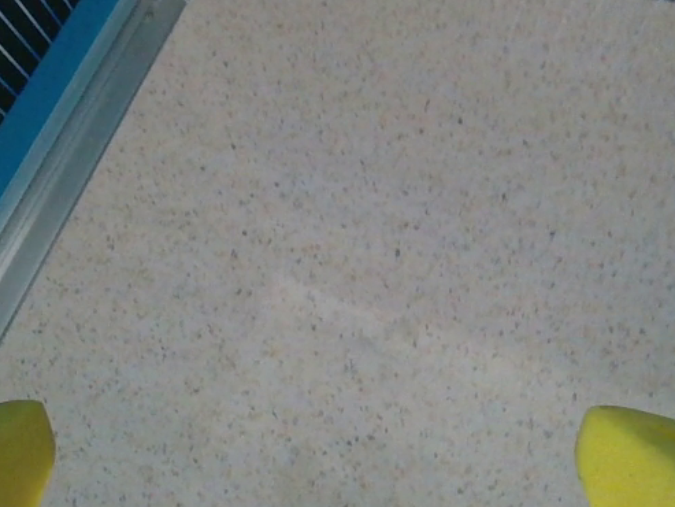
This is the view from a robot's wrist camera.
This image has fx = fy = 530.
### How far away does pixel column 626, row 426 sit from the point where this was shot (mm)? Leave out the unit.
84

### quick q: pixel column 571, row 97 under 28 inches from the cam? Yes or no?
yes

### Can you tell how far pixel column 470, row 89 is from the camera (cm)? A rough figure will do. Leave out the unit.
37

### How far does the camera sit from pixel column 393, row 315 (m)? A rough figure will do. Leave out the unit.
0.32

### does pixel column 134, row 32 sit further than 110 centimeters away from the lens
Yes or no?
no

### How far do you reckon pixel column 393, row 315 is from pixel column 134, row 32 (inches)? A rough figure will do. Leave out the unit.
13

